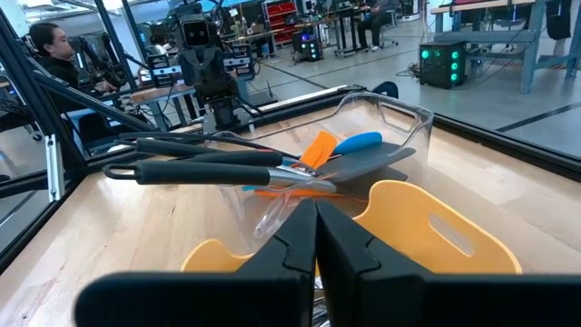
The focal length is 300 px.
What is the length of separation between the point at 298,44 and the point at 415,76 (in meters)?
1.968

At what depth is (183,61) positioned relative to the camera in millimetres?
528

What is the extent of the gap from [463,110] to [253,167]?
2931 mm

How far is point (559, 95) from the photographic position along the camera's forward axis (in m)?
2.523

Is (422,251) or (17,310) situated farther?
(17,310)

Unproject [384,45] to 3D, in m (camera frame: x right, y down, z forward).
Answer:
(1.585, -1.935, 4.903)

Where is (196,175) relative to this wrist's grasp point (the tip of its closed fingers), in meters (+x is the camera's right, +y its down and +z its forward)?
(-0.081, -0.008, 0.113)

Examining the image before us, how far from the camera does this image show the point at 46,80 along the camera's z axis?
1.940 ft

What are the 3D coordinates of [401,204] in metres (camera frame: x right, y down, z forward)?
(0.100, 0.038, 0.262)

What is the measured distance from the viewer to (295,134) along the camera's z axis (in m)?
0.634

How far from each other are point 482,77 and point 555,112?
47.41 inches

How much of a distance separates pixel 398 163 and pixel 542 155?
0.593 feet

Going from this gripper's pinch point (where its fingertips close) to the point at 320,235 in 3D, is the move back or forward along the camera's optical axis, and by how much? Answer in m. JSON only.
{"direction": "back", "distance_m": 0.021}

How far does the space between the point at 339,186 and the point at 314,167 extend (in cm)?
5.4

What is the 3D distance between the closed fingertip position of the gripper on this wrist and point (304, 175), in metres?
0.204

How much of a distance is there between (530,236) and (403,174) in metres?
0.144

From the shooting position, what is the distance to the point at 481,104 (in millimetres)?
2702

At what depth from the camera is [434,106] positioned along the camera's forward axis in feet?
9.398

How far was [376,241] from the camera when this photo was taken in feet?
0.238

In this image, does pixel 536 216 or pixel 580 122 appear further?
pixel 580 122

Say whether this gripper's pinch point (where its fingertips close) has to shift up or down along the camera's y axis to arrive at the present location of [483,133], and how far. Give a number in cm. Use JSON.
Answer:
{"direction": "up", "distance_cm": 6.1}

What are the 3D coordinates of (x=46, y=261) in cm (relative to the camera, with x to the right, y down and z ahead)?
(-33.3, 13.6, 40.0)

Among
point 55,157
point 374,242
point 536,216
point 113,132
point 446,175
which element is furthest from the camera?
point 113,132

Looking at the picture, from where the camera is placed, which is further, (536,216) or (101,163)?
(101,163)

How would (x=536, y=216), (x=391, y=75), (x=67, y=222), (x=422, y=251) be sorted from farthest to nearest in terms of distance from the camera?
1. (x=391, y=75)
2. (x=67, y=222)
3. (x=536, y=216)
4. (x=422, y=251)

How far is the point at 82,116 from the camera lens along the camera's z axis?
196.6cm

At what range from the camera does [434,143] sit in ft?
1.571
